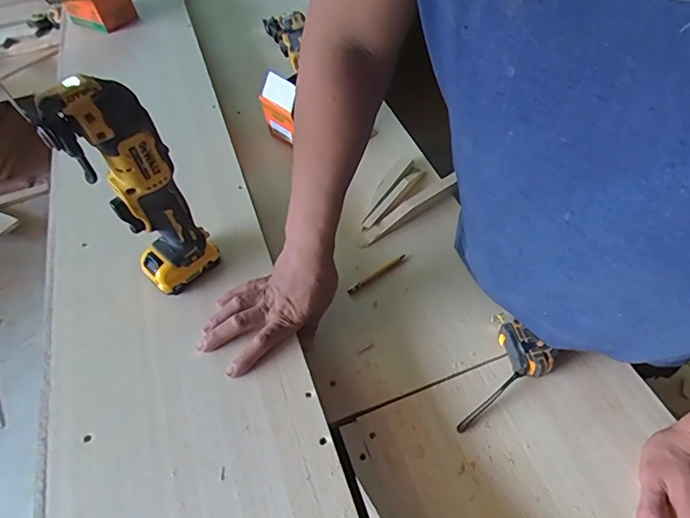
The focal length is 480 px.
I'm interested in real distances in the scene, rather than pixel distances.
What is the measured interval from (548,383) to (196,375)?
1.333ft

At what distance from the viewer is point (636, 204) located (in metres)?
0.249

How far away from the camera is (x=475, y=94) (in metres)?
0.292

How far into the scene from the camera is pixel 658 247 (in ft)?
0.849

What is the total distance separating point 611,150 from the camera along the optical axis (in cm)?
23.8

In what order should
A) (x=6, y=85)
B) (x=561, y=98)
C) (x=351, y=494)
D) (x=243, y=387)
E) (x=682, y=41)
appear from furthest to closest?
(x=6, y=85) > (x=243, y=387) > (x=351, y=494) > (x=561, y=98) > (x=682, y=41)

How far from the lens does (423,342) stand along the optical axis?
0.598 metres

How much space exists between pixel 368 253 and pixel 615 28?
1.709 feet

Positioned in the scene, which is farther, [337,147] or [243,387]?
[243,387]

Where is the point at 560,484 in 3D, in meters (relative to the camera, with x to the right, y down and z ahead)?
(0.222, 0.233, 0.467)

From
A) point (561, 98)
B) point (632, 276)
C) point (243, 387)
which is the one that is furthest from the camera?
point (243, 387)

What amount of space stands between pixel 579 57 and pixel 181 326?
1.674 ft

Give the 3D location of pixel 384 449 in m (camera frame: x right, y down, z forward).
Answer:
(0.045, 0.211, 0.516)

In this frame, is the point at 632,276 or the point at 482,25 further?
the point at 632,276

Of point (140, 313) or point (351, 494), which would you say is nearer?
point (351, 494)

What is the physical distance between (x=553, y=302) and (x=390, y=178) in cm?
42.8

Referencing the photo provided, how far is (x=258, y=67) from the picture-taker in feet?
4.006

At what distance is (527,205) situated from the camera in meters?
0.324

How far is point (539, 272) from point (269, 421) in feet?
1.021

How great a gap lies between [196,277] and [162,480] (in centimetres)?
24.5

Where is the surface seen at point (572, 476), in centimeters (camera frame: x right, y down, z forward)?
(23.6, 22.6, 47.1)

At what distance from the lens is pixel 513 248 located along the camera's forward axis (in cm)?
37.7

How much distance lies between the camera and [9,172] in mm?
2050
